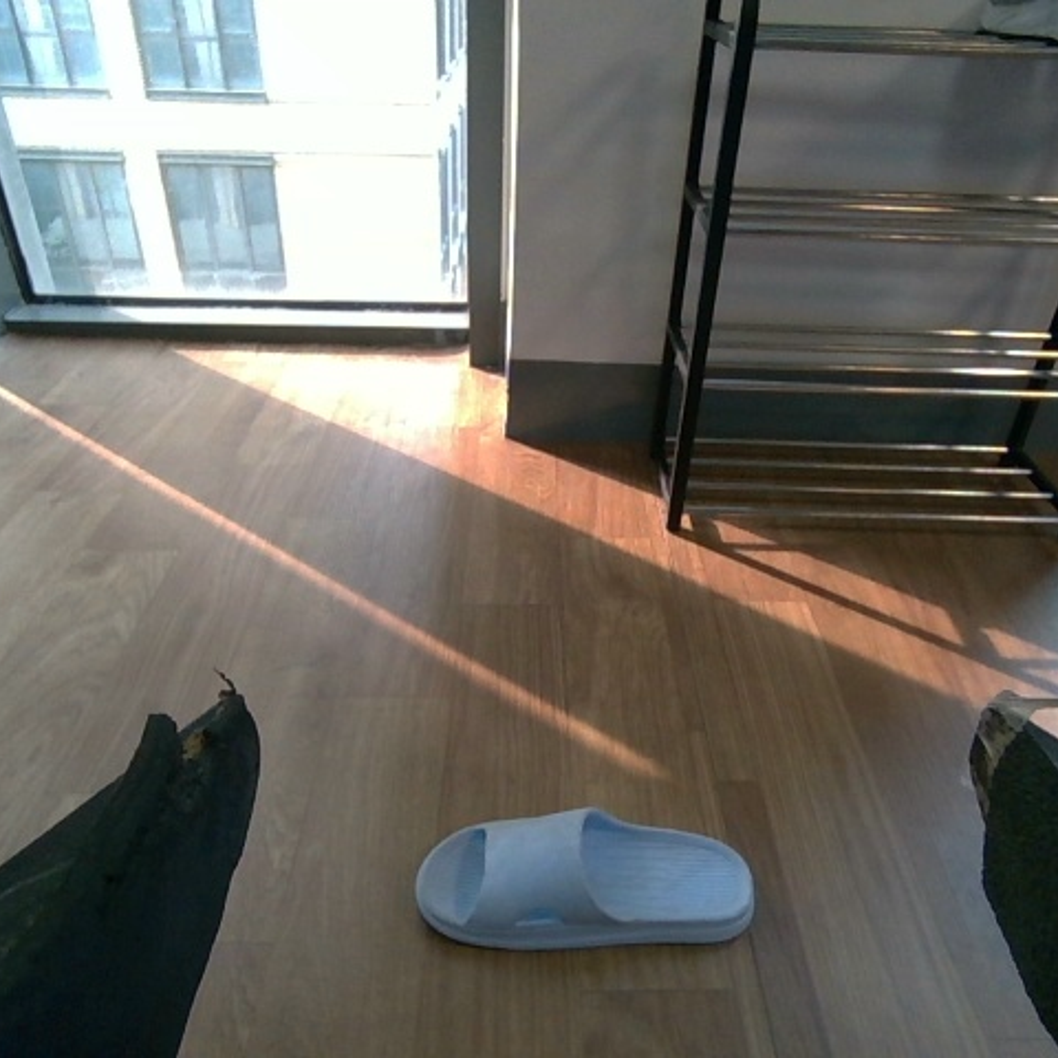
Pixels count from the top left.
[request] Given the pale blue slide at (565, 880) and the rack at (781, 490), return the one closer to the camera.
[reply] The pale blue slide is closer to the camera.
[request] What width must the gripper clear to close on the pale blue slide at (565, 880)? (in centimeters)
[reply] Around 9.1cm, I'd say.
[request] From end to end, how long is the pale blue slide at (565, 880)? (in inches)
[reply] 9.5in or so.
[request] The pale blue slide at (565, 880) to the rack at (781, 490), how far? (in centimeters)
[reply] 68.3cm or so.
